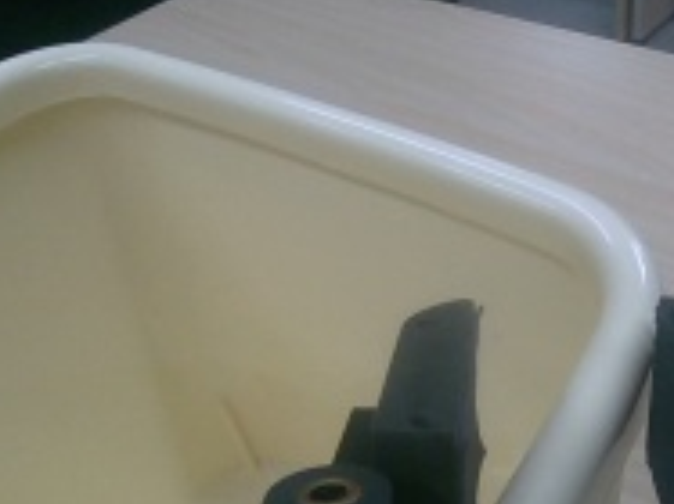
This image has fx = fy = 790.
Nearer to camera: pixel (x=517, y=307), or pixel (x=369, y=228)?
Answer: Pixel (x=517, y=307).
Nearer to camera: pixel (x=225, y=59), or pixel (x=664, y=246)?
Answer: Pixel (x=664, y=246).
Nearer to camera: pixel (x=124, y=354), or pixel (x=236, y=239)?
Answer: Pixel (x=236, y=239).
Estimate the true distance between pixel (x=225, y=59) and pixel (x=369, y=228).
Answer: 38.4 cm.
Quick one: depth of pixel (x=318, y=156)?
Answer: 16.9 cm.
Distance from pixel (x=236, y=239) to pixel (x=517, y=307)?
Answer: 8.1 cm.
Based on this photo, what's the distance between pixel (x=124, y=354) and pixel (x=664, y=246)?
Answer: 21.8 cm.
